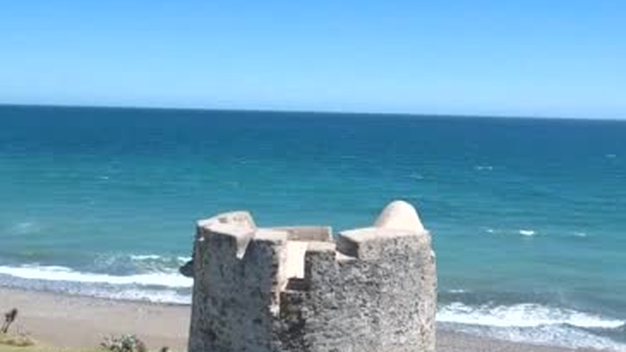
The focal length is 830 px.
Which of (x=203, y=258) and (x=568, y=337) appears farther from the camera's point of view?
(x=568, y=337)

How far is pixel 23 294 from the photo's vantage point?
36.3 metres

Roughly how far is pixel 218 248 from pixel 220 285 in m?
0.35

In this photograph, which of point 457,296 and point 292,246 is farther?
point 457,296

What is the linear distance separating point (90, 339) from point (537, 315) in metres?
17.6

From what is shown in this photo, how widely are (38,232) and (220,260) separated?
46.4 meters

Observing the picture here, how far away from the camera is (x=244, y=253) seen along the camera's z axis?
7.43 metres

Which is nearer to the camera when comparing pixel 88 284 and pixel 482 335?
pixel 482 335

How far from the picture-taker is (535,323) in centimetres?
3261

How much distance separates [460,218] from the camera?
58304mm

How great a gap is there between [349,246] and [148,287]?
31.9 metres

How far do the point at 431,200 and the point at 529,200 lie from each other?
8.61m

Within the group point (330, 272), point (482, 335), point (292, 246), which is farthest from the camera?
point (482, 335)

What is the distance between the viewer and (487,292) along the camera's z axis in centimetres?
3722

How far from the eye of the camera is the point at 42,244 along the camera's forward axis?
4772 cm

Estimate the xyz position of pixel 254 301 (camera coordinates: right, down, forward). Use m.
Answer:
(-0.51, 1.11, 7.39)

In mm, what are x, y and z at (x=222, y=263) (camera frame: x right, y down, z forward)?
(-821, 795, 7585)

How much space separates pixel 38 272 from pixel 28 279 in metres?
1.57

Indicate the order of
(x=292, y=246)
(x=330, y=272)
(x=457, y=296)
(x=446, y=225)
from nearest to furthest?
(x=330, y=272) → (x=292, y=246) → (x=457, y=296) → (x=446, y=225)

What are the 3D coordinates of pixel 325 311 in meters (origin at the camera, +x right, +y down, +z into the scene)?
(0.11, 1.18, 7.24)

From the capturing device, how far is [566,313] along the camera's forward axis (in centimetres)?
3424

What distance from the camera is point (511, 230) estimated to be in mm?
53484

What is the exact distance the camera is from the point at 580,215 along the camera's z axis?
6073 centimetres
